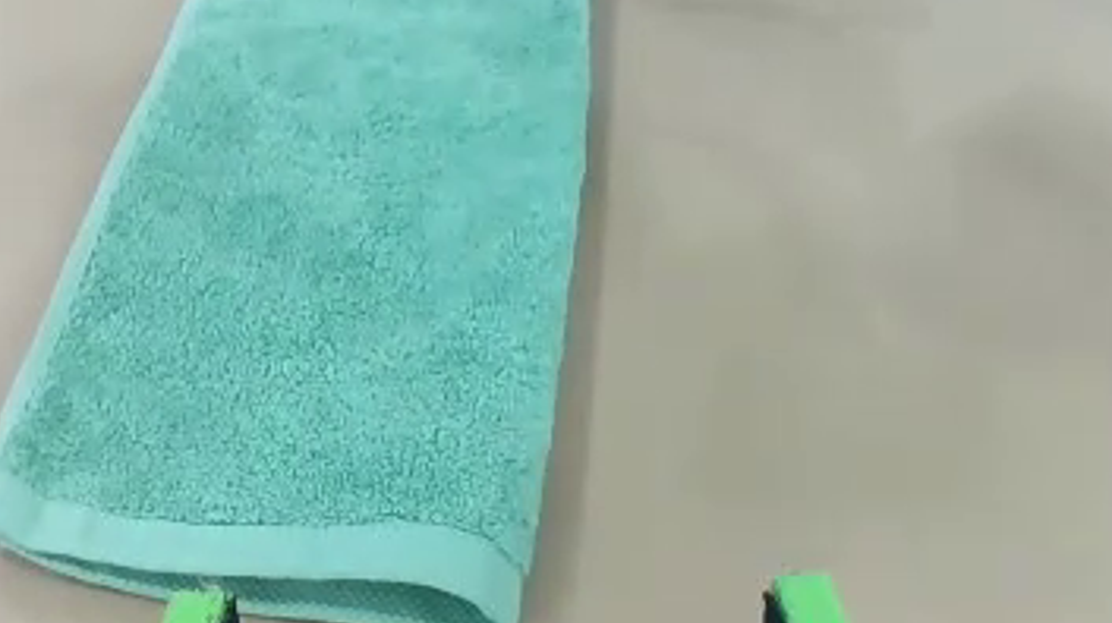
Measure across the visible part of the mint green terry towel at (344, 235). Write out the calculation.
Real span ≈ 17.5 cm
Endpoints: (95, 196), (569, 270)
Span in pixels = √((569 − 95)² + (270 − 196)²) = 480 px
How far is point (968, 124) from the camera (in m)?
0.464
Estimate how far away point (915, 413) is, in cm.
36.8
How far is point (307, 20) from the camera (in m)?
0.475
